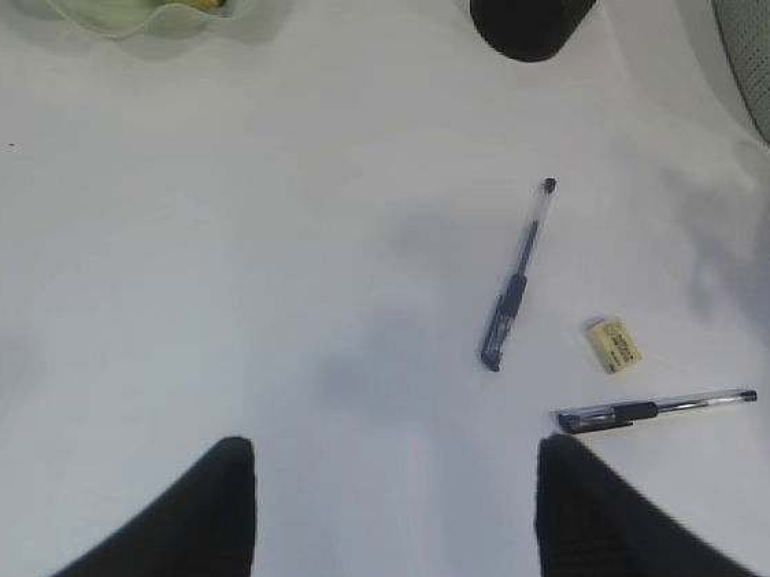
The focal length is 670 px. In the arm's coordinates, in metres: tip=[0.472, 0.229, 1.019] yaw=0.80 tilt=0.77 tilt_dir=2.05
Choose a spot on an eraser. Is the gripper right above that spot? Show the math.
Eraser: at (614, 348)
Where the gripper would land: (244, 528)
Offset right in the picture ~ 0.221 m
Offset up in the picture ~ 0.113 m
Picture right, in the arm's axes = (cos(yaw), sin(yaw)) = (cos(0.80), sin(0.80)) = (0.697, 0.717)
Picture up, in the arm's axes = (-sin(yaw), cos(yaw)) = (-0.717, 0.697)
Move = offset right * picture right + offset up * picture up = 0.221 * (0.697, 0.717) + 0.113 * (-0.717, 0.697) = (0.073, 0.237) m
New position = tip + move = (0.472, 0.229) + (0.073, 0.237) = (0.545, 0.466) m
Length of the move = sqrt(0.073**2 + 0.237**2) = 0.248 m
Lined up (within 0.02 m)? 0.248 >= 0.02, so no
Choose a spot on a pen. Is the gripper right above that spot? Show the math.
Pen: at (606, 417)
Where the gripper would land: (244, 528)
Offset right in the picture ~ 0.212 m
Offset up in the picture ~ 0.068 m
Picture right, in the arm's axes = (cos(yaw), sin(yaw)) = (cos(0.80), sin(0.80)) = (0.697, 0.717)
Picture up, in the arm's axes = (-sin(yaw), cos(yaw)) = (-0.717, 0.697)
Move = offset right * picture right + offset up * picture up = 0.212 * (0.697, 0.717) + 0.068 * (-0.717, 0.697) = (0.099, 0.199) m
New position = tip + move = (0.472, 0.229) + (0.099, 0.199) = (0.571, 0.428) m
Length of the move = sqrt(0.099**2 + 0.199**2) = 0.222 m
Lined up (within 0.02 m)? 0.222 >= 0.02, so no
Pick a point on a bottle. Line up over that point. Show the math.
Bottle: at (526, 30)
Where the gripper would land: (244, 528)
Offset right in the picture ~ 0.167 m
Offset up in the picture ~ 0.339 m
Picture right, in the arm's axes = (cos(yaw), sin(yaw)) = (cos(0.80), sin(0.80)) = (0.697, 0.717)
Picture up, in the arm's axes = (-sin(yaw), cos(yaw)) = (-0.717, 0.697)
Move = offset right * picture right + offset up * picture up = 0.167 * (0.697, 0.717) + 0.339 * (-0.717, 0.697) = (-0.127, 0.356) m
New position = tip + move = (0.472, 0.229) + (-0.127, 0.356) = (0.345, 0.585) m
Length of the move = sqrt((-0.127)**2 + 0.356**2) = 0.378 m
Lined up before moving (within 0.02 m)? 0.378 >= 0.02, so no
